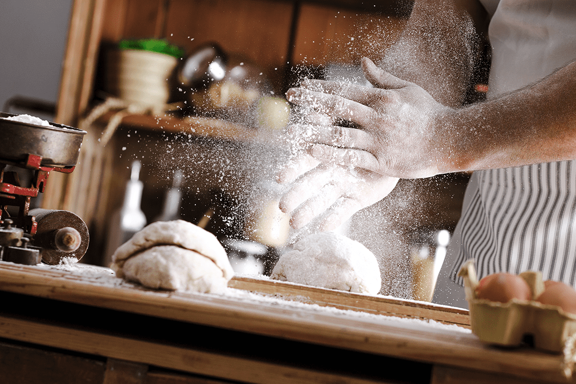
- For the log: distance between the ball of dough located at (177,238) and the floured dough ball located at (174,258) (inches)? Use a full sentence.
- The direct distance between the ball of dough located at (177,238) and the floured dough ball located at (174,258) works out to 1.1 in.
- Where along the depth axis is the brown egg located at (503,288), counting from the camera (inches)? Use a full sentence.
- The scene depth at the brown egg located at (503,288) is 25.6 in.
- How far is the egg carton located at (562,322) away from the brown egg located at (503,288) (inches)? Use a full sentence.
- distance from the egg carton located at (562,322) to the brown egg located at (503,288) is roughly 2.3 in
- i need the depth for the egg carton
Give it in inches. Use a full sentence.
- The z-distance from the camera to the egg carton is 24.5 in.
